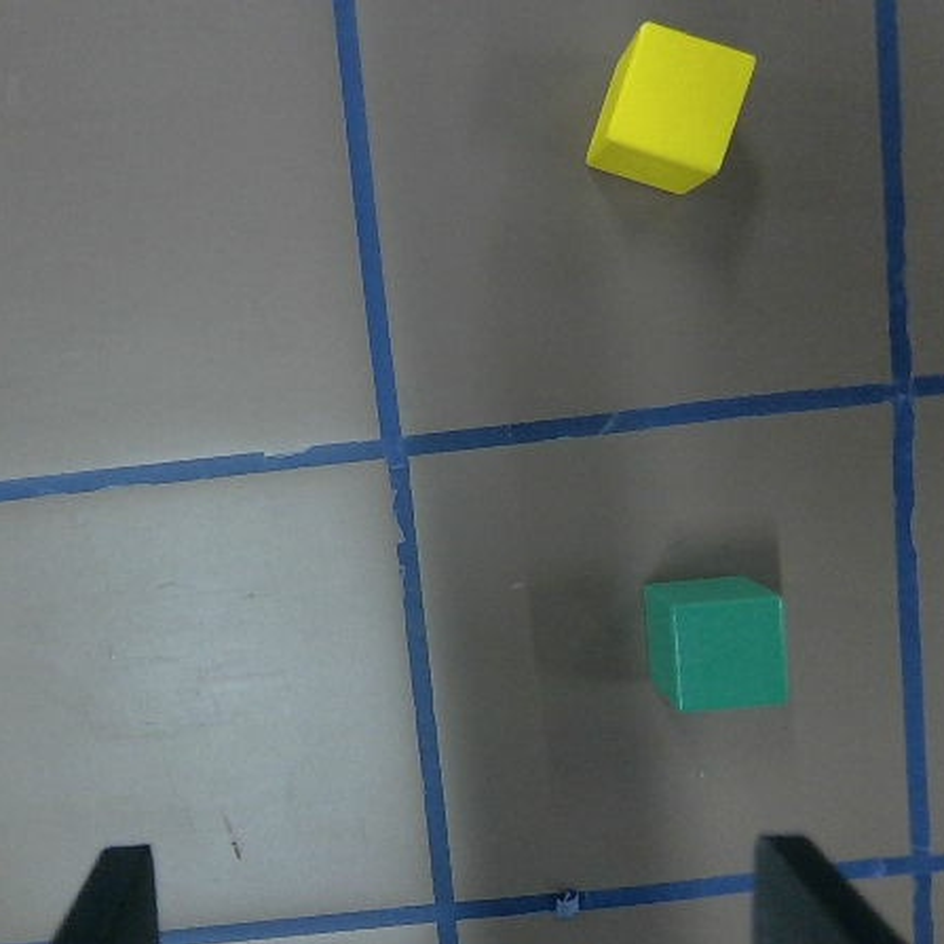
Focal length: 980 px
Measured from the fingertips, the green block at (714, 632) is 296 mm away.
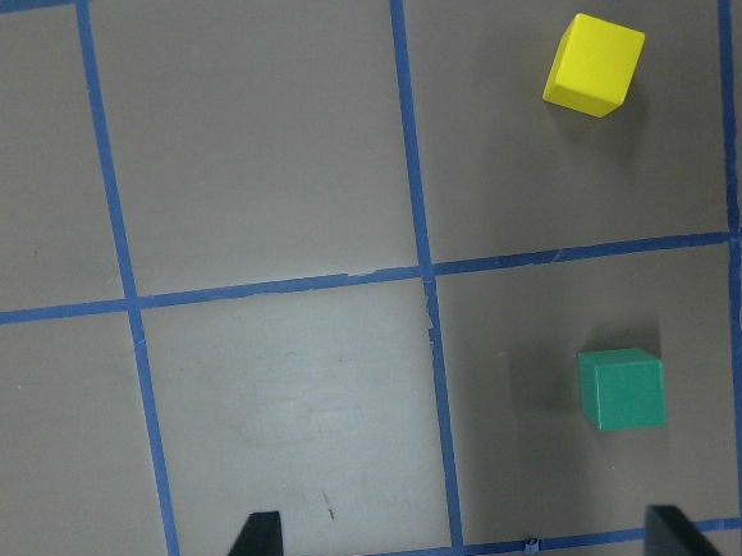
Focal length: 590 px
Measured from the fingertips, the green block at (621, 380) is 296 mm away.
